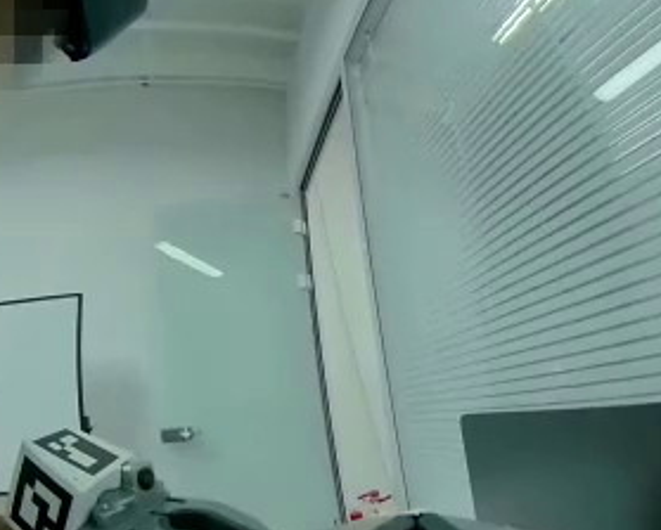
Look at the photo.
Q: Figure out the depth difference between pixel (185, 396) and the closer pixel (448, 69)
Use cm. Reply in plain English.
A: Along the viewing axis, pixel (185, 396) lies beyond pixel (448, 69) by 102.5 cm.
Q: Figure out the depth difference between pixel (171, 131) and the closer pixel (112, 346)
Use cm. Reply in plain English.
A: Along the viewing axis, pixel (171, 131) lies beyond pixel (112, 346) by 50.6 cm.
Q: Figure out the depth difference between pixel (553, 91) and the closer pixel (624, 83)
Use cm. Reply in plain English.
A: Along the viewing axis, pixel (553, 91) lies beyond pixel (624, 83) by 11.7 cm.
Q: What's the distance to pixel (638, 233) from the camera position? Use cm. Reply in plain English.
A: Along the camera's viewing axis, pixel (638, 233) is 32.3 cm out.
Q: Estimate how far pixel (624, 83) lies from pixel (638, 233) in the physical scene. Use cm. Reply in plain English.
A: The segment joining pixel (638, 233) and pixel (624, 83) has a length of 19.6 cm.
